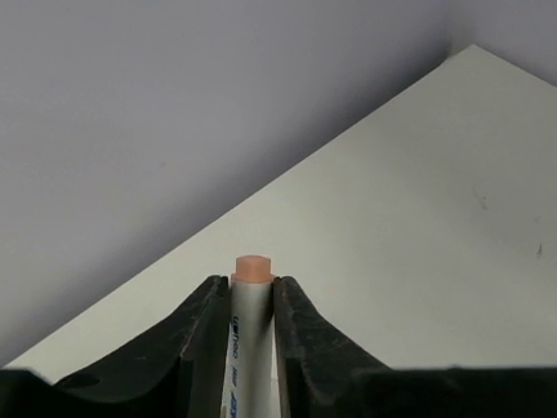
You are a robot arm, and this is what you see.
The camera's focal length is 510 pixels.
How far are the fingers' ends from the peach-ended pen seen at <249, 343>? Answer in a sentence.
The peach-ended pen seen at <249, 343> sits 0.017 meters from the gripper's fingertips.

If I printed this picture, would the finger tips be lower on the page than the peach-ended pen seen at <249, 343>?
No.

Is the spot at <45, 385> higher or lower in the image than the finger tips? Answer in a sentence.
The spot at <45, 385> is lower in the image.

